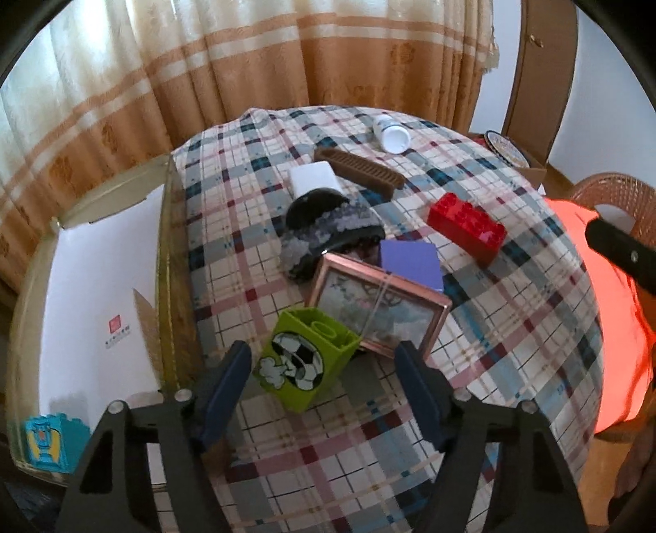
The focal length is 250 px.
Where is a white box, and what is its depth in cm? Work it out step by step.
Position in the image: (315, 177)
Edges: (289, 182), (337, 177)
Size in pixels = √((337 - 289)² + (182 - 177)²) = 48 px
Physical size ≈ 3.9 cm
Depth = focal length × physical size / size in pixels = 250 × 3.9 / 48 = 20.3 cm
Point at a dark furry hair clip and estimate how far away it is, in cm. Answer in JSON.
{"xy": [331, 231], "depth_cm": 15.3}
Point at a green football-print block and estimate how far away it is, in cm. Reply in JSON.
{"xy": [306, 365], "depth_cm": 10.0}
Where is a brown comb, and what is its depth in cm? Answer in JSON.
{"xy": [361, 168], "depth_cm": 21.6}
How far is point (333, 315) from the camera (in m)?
0.130
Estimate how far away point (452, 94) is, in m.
0.519
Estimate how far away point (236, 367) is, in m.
0.092
